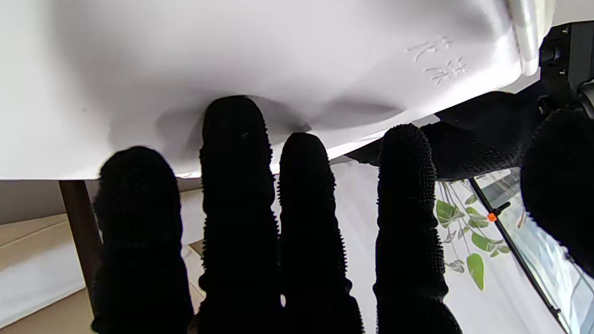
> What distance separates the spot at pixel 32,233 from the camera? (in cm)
approx. 36.8 centimetres
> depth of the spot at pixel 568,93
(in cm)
approx. 24.1 centimetres
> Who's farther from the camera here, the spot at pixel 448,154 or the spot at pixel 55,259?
the spot at pixel 55,259
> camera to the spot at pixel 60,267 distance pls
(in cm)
approx. 38.6 centimetres
